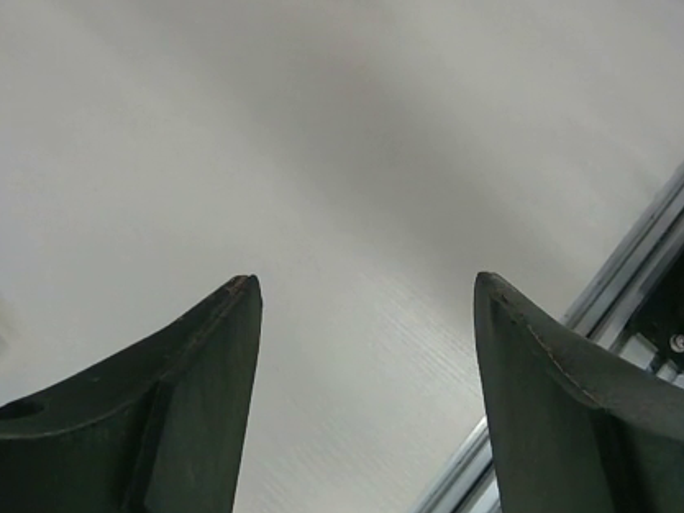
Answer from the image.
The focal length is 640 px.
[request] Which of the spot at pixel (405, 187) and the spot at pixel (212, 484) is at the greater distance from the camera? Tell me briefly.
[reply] The spot at pixel (405, 187), I'd say.
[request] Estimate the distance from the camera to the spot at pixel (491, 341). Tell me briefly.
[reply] The camera is 0.128 m from the spot at pixel (491, 341).
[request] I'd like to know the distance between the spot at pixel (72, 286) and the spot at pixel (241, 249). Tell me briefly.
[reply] That's roughly 0.117 m.
